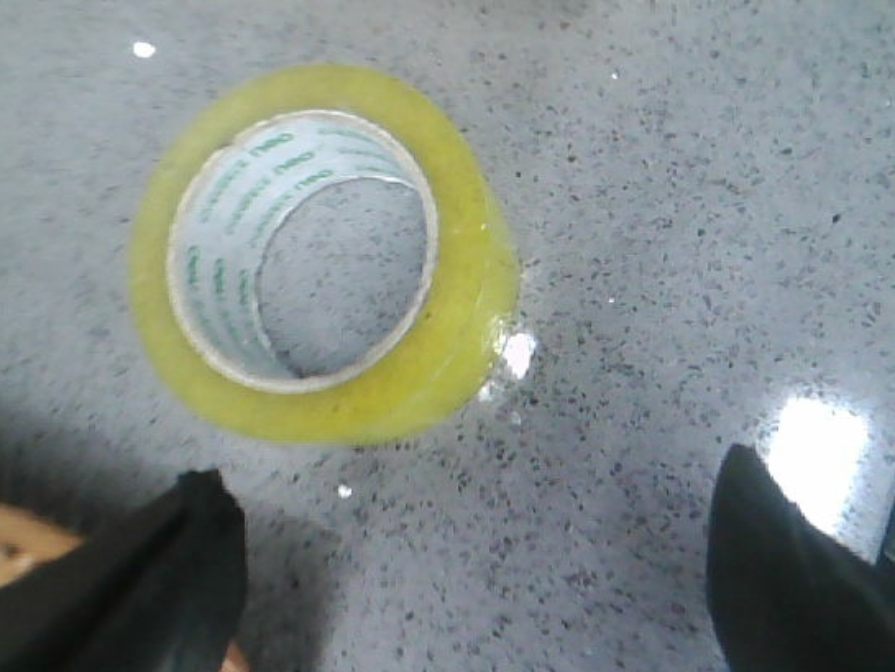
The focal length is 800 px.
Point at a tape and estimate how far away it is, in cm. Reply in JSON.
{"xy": [302, 130], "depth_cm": 24.4}
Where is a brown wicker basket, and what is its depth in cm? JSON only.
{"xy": [10, 541], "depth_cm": 21.4}
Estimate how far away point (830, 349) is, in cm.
24.2
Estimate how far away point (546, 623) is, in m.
0.247
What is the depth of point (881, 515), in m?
0.232
